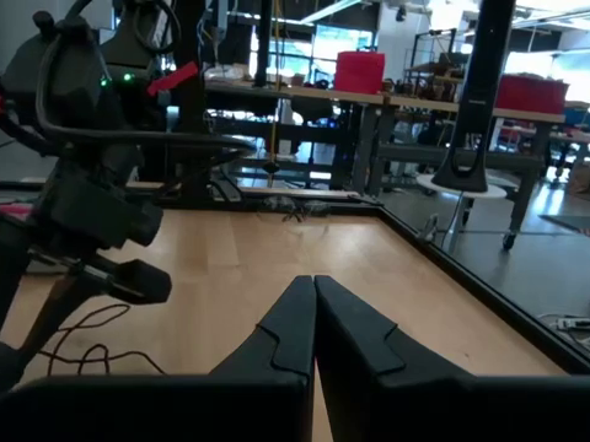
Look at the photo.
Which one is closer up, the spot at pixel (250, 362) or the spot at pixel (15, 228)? The spot at pixel (250, 362)
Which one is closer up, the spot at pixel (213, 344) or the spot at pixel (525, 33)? The spot at pixel (213, 344)
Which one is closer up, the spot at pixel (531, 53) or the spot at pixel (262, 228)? The spot at pixel (262, 228)
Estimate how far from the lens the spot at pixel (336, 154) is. 288.6 cm
